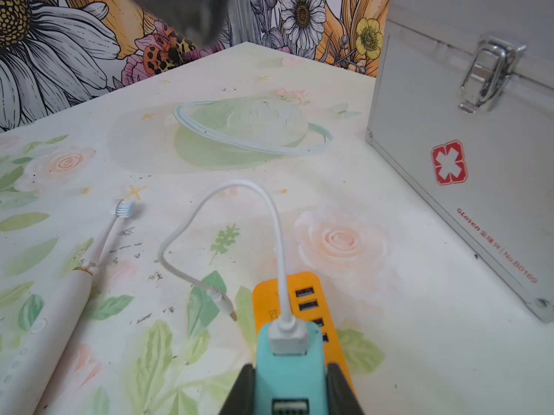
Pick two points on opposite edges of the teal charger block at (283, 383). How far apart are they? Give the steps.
Physical span ≈ 2.2 cm
Edge pixels: (255, 383), (325, 383)
Span in the image = 325 - 255 = 70 px
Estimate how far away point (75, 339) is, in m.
0.194
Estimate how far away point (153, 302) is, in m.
0.207
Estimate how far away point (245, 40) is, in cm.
66.4
